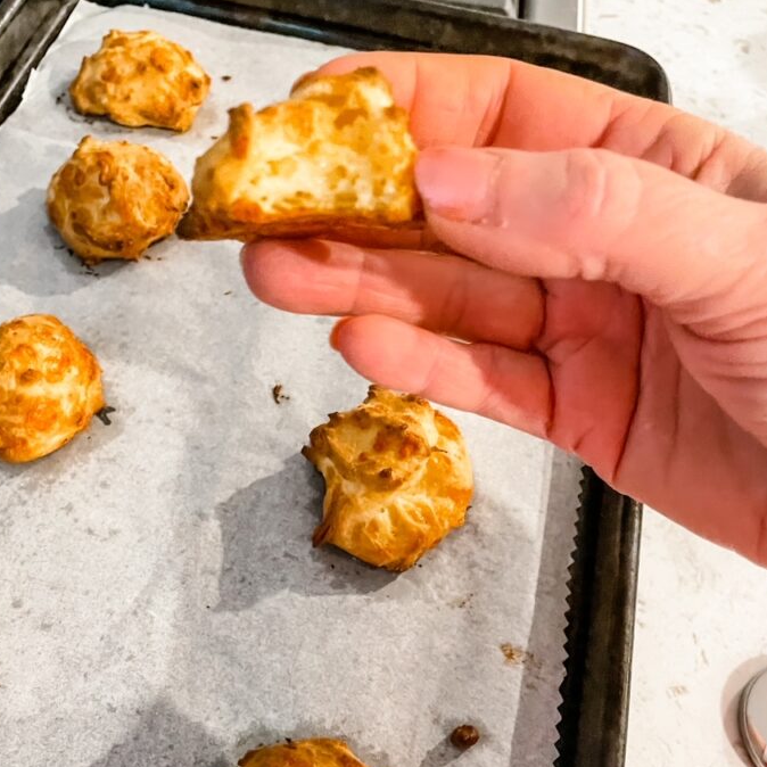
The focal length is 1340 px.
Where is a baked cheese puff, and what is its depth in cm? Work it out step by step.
Location: (310, 164)
Endpoints: (182, 222), (407, 131)
Span in the image = √((407 - 182)² + (222 - 131)²) = 243 px
Real span ≈ 4.8 cm
Distance = focal length × real span / span in the image = 1340 × 4.8 / 243 = 26.5 cm
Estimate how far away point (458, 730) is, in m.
0.318
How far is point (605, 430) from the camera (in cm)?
32.8
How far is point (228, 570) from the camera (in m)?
0.345
